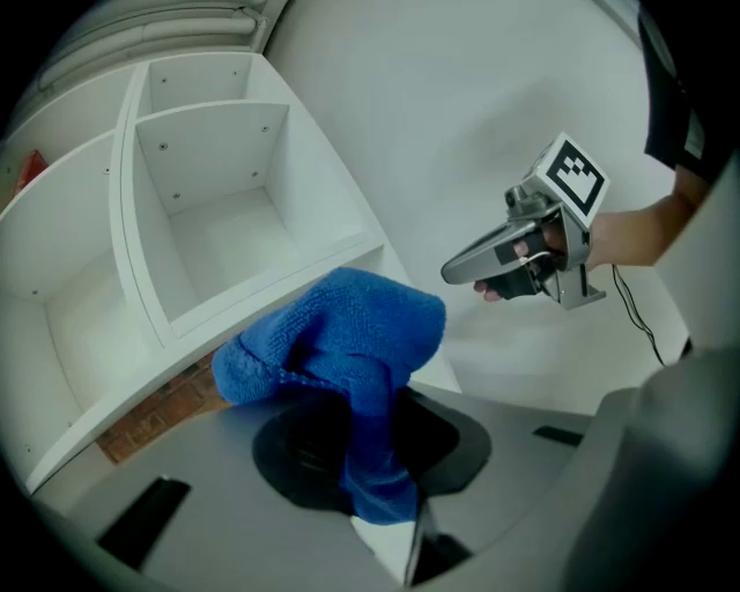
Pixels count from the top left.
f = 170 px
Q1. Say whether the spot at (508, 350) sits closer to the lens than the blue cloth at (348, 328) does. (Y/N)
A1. N

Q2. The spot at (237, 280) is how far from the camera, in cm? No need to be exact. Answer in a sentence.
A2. The camera sees the spot at (237, 280) at a depth of 33 cm.

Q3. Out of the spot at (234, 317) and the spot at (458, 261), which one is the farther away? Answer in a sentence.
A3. Of the spot at (234, 317) and the spot at (458, 261), the one with the larger depth is the spot at (458, 261).

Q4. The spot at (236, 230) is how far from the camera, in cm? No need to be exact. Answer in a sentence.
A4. Seen from the camera, the spot at (236, 230) lies at a depth of 34 cm.

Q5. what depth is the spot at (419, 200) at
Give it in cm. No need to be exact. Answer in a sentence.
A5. The range from the camera to the spot at (419, 200) is 49 cm.

